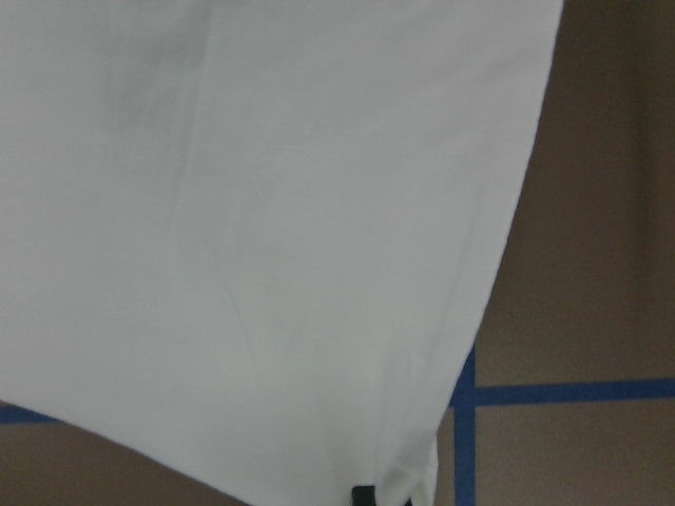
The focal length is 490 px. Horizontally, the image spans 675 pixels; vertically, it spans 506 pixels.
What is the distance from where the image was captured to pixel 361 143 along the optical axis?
203mm

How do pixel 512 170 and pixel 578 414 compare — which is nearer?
pixel 512 170

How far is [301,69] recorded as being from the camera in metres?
0.198

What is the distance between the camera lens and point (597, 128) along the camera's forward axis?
0.642 ft

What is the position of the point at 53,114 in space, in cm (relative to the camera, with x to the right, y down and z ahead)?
(-12.1, -5.8, 20.5)

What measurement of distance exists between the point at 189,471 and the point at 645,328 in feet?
0.698

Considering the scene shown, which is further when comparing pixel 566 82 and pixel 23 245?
pixel 23 245

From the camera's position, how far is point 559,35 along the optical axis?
7.47 inches

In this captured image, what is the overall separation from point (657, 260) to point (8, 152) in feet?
0.926

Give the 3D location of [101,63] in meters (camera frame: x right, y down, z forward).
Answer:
(-0.097, -0.077, 0.200)

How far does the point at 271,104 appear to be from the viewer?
20.3cm

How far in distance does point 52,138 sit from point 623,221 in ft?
0.803

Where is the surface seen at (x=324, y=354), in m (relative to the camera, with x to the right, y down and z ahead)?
(-0.006, 0.044, 0.208)

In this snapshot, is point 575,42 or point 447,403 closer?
point 575,42

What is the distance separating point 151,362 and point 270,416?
0.193 ft

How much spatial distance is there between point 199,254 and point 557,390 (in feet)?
0.566

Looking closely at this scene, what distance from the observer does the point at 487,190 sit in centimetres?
20.5

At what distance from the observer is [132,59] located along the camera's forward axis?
199 mm

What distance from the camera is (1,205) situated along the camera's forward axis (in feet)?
0.708

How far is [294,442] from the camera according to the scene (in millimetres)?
209

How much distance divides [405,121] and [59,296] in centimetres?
17.1
